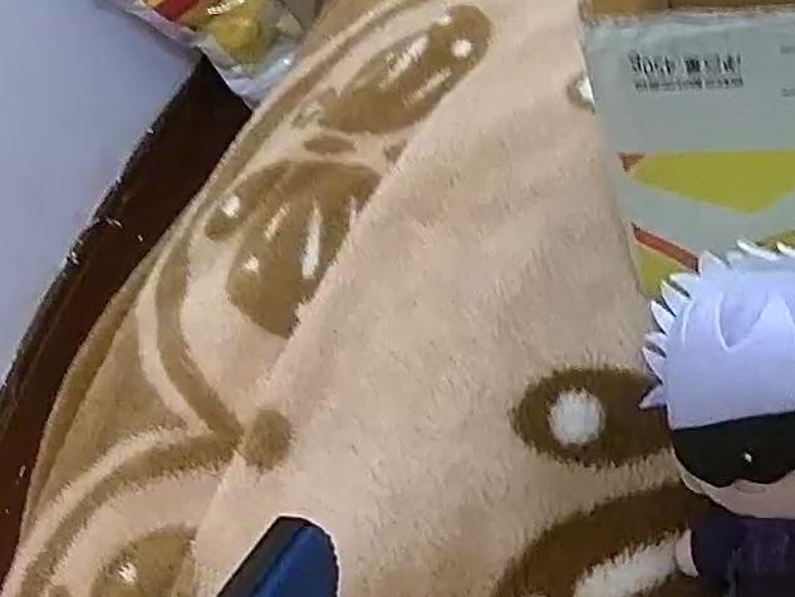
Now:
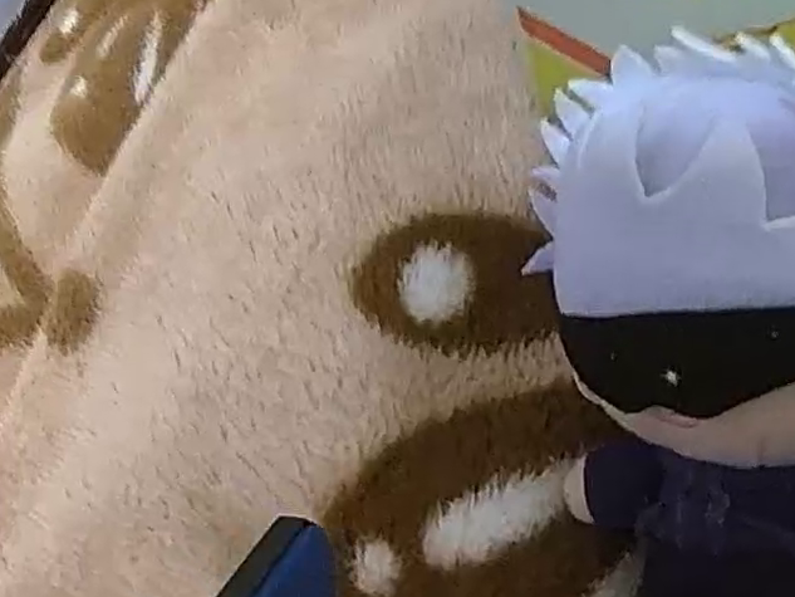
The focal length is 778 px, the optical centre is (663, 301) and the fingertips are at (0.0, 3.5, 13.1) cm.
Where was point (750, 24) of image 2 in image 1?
[788, 229]
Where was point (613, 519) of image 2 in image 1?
[711, 571]
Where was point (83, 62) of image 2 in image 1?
[251, 242]
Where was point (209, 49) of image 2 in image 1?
[373, 241]
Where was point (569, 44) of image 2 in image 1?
[669, 248]
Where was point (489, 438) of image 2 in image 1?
[620, 522]
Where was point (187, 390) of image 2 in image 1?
[385, 496]
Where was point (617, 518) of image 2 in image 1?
[714, 570]
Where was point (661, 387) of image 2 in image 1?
[740, 465]
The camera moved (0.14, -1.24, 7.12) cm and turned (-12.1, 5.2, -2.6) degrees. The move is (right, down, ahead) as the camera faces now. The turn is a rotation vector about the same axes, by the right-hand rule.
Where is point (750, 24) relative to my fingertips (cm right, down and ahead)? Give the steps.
Same point in image 1: (788, 229)
Lens distortion: too large to triangulate
Depth: about 14.2 cm
Right of the camera: about 1.7 cm
Down from the camera: about -5.3 cm
From the fingertips = (right, down, depth) - fingertips = (1.7, -5.3, 14.2) - (0.0, 3.5, 13.1) = (1.7, -8.8, 1.1) cm
Is that point where the fingertips would close? no
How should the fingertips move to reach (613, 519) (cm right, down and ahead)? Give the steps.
Same point in image 1: (711, 571)
Lens distortion: too large to triangulate
Depth: about 14.3 cm
Right of the camera = (x - centre x) * depth / focal length = (613 - 663) * 14.3 / 778 = -0.9 cm
Down from the camera = (y - centre y) * depth / focal length = (519 - 301) * 14.3 / 778 = 4.0 cm
From the fingertips = (right, down, depth) - fingertips = (-0.9, 4.0, 14.3) - (0.0, 3.5, 13.1) = (-0.9, 0.5, 1.2) cm
Is that point where the fingertips would close? maybe
